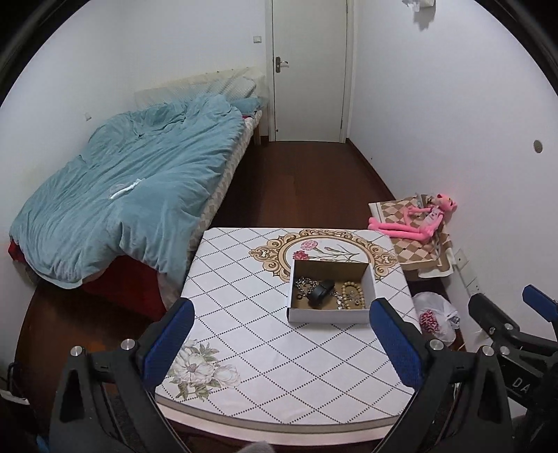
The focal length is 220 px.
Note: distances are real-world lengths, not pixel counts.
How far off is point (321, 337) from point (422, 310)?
631mm

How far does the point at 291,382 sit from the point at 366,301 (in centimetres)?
23.8

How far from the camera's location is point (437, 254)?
2.746 feet

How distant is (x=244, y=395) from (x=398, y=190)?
59.84 inches

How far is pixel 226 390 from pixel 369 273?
38.4cm

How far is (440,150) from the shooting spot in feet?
2.69

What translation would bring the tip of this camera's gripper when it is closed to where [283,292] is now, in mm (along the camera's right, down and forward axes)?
(7, 94, 353)

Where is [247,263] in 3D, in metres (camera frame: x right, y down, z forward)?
(-0.086, 0.069, 0.545)

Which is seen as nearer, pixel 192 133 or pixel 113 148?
pixel 192 133

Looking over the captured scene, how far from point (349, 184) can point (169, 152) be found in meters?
1.38

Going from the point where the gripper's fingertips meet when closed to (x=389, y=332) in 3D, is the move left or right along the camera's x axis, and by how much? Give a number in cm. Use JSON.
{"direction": "right", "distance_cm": 5.3}

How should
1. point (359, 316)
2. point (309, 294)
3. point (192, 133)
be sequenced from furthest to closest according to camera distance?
point (192, 133)
point (309, 294)
point (359, 316)

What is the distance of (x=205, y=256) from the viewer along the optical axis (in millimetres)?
560

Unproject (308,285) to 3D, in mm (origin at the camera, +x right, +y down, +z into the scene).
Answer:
(64, 114, 493)

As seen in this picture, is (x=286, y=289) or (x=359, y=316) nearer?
(x=359, y=316)

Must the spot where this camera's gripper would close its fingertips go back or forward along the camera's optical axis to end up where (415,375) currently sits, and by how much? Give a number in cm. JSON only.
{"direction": "back", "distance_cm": 7.2}

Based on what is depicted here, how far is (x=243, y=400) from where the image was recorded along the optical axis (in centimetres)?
30.5

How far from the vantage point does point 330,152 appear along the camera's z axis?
2.17 metres

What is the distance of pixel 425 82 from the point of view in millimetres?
759

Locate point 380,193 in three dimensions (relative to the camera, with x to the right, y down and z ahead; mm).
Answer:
(814, -350, 1594)

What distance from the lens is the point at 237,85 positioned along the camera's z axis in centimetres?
175.8

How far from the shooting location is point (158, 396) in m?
0.29

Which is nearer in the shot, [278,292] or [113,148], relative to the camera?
[278,292]

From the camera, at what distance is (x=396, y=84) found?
1.07 metres

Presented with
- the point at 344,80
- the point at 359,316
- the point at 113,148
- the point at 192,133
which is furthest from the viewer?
the point at 344,80

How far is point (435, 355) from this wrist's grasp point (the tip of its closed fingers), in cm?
9.6

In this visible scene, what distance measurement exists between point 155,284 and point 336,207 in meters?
1.23
